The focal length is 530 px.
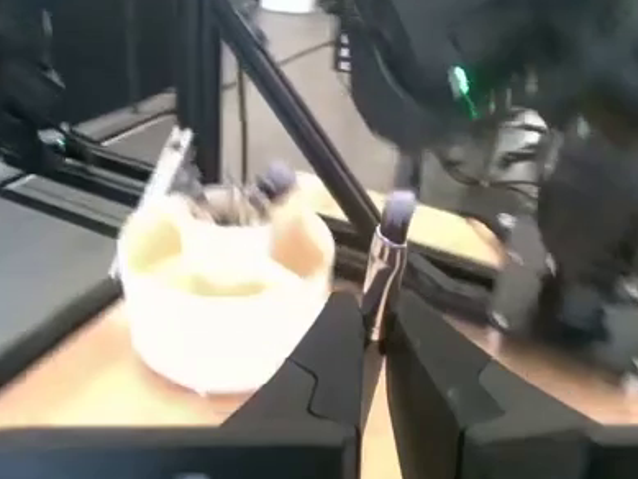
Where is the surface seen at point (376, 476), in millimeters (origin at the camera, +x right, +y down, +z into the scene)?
(35, 146, 328)

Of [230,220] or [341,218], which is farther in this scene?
[341,218]

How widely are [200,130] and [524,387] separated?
0.44 metres

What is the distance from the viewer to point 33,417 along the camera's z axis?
33.6 centimetres

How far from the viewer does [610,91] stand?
22.4cm

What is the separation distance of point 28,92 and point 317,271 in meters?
0.41

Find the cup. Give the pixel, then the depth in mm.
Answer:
(227,292), 344 mm

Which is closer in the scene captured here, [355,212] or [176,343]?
[176,343]

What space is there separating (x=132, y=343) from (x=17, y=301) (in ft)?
4.23

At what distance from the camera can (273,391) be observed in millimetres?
65

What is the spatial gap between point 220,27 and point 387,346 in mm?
386

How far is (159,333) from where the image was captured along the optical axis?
0.34 metres

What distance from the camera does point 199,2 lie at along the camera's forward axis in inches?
16.19

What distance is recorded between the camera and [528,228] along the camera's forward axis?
0.57 metres

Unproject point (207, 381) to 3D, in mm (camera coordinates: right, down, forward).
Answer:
(-74, 94, 352)

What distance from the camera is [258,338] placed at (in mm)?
334

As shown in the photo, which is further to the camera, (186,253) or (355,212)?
(355,212)

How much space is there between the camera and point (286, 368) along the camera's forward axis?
0.07m
